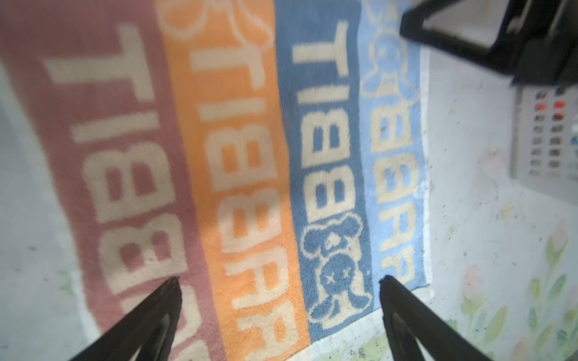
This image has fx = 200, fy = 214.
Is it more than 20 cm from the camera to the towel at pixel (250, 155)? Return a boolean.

false

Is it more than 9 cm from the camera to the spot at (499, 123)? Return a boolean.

true

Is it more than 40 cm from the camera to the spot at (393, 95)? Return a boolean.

false

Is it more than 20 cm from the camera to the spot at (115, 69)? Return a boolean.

false

